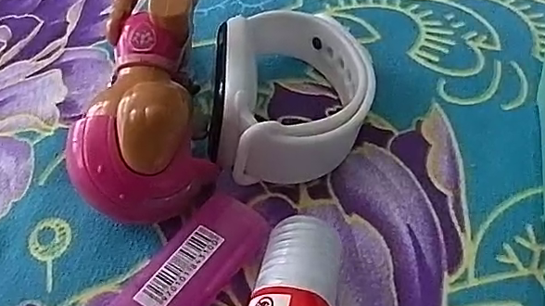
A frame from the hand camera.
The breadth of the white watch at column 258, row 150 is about 4.4 centimeters.
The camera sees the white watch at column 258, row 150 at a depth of 14.6 centimeters.
